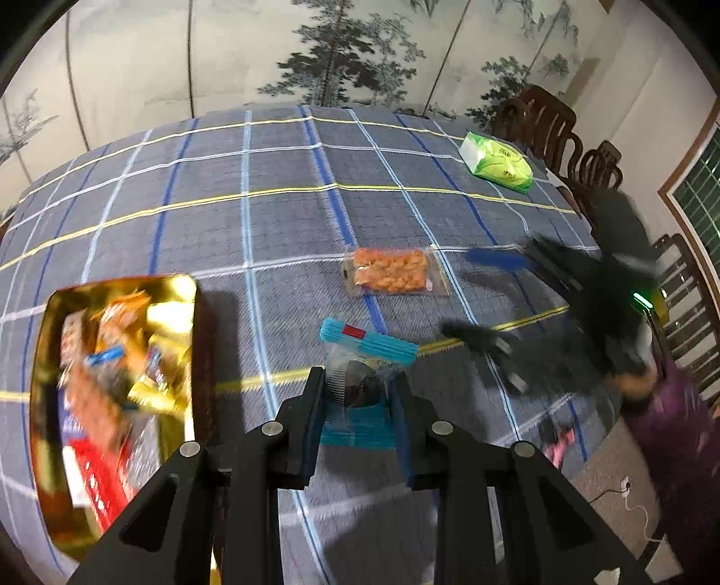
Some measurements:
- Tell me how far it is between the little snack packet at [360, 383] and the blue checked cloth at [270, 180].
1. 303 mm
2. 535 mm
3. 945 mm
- 1. 303 mm
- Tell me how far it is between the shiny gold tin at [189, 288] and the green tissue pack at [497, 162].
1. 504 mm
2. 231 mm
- 1. 504 mm
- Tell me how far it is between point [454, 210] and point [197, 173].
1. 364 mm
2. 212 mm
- 1. 364 mm
